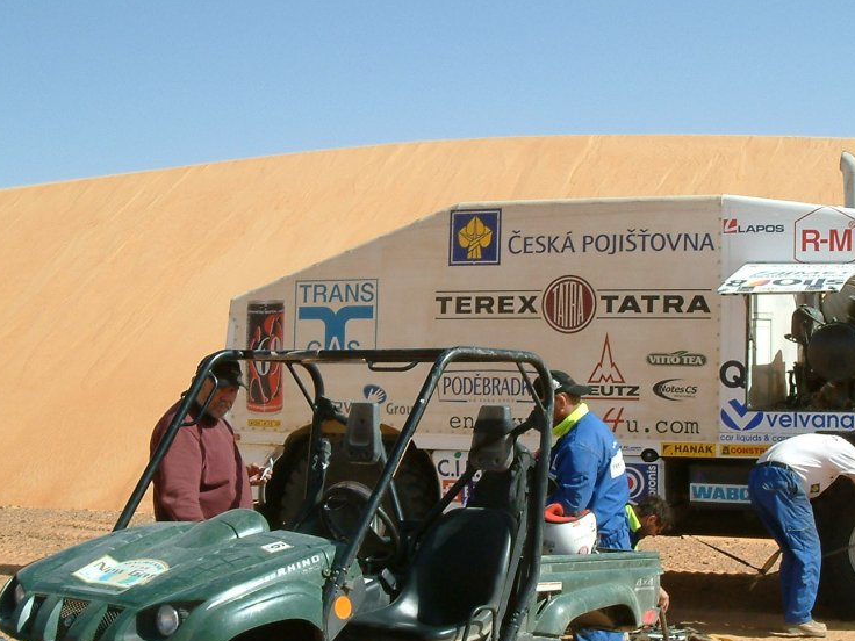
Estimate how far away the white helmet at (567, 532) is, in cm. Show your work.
Edge pixels: (543, 531), (597, 531)
True span ≈ 25.7 cm
Span in the image = 597 - 543 = 54 px
Focal length ≈ 1430 px
Distance = focal length * true span / span in the image = 1430 * 25.7 / 54 = 680.6 cm
